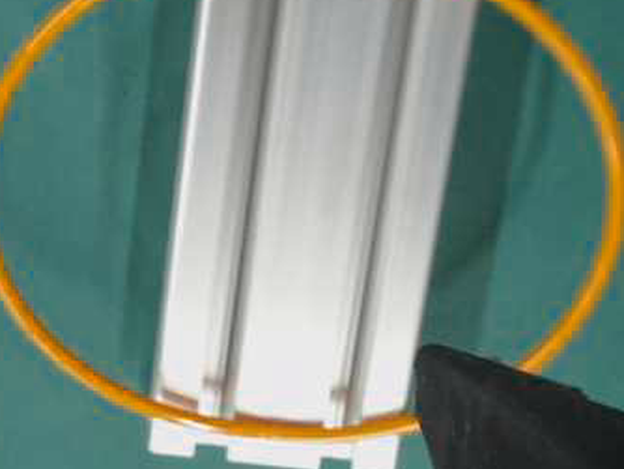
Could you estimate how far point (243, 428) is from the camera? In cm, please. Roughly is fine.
Close to 31 cm.

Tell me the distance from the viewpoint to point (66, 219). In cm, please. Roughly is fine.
It's 30 cm away.

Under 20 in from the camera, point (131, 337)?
yes

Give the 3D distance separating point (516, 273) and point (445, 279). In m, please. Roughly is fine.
Somewhere around 0.02 m.

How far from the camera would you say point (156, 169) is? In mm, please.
Depth: 304 mm.

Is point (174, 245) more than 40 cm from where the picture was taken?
no

